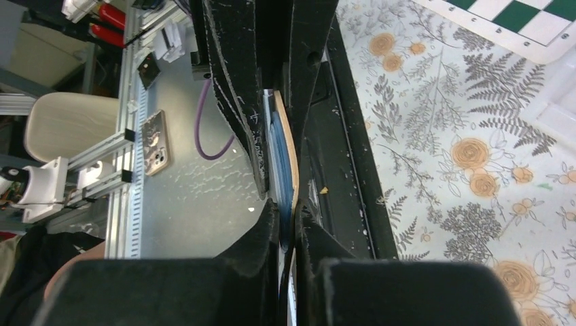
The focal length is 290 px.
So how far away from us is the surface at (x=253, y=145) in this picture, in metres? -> The camera is 0.161 m from the surface at (x=253, y=145).
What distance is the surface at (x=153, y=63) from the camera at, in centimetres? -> 74.8 cm from the camera.
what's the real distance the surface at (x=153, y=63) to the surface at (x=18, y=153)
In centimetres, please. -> About 199.9 cm apart.
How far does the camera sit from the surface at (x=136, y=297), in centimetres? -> Around 3.0 cm.
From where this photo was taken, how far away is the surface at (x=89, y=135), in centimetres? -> About 121.3 cm from the camera.
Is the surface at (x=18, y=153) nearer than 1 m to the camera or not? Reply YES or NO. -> NO
